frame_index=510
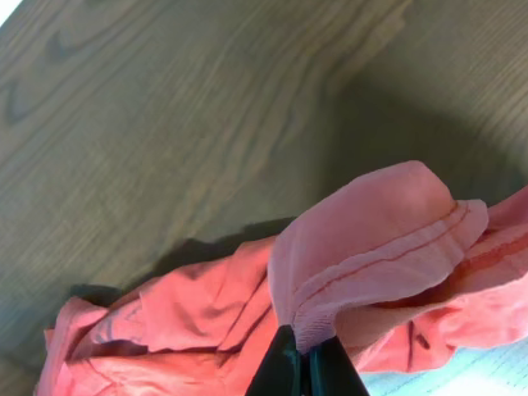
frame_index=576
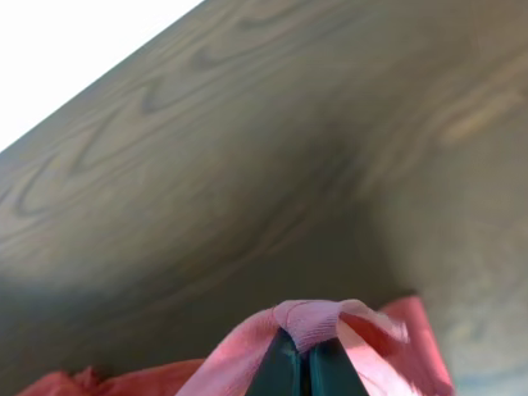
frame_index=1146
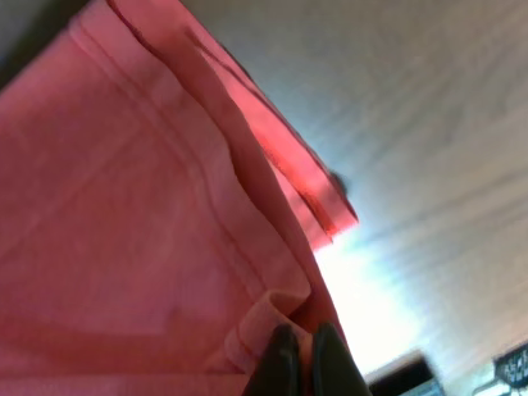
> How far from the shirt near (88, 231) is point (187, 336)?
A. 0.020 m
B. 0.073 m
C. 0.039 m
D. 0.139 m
B
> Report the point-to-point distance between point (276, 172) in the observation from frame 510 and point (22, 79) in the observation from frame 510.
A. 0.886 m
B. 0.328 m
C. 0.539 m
B
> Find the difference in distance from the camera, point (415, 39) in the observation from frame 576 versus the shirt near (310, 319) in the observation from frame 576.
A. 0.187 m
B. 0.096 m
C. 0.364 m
C
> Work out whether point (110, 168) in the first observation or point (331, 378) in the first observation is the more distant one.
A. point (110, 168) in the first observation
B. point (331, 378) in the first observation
A
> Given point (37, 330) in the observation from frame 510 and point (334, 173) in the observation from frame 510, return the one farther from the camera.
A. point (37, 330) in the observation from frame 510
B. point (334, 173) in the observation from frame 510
A
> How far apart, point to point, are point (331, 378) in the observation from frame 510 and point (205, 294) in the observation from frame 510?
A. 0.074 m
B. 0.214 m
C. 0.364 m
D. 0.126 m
C
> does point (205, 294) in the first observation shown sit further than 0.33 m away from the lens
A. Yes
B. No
A
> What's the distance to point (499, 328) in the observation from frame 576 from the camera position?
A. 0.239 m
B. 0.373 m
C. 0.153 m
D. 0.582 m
B
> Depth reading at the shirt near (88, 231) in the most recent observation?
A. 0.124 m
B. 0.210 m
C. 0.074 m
B
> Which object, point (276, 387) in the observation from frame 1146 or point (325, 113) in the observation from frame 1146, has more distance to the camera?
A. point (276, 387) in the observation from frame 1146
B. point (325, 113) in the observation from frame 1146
B
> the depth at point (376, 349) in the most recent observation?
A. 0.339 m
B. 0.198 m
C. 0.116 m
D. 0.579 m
A
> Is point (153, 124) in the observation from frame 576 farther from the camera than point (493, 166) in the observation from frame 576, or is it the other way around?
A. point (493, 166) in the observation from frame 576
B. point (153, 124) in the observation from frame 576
B
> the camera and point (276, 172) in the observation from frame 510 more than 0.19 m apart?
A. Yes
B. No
A
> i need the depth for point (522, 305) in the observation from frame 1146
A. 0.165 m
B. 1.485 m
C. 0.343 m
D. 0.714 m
C
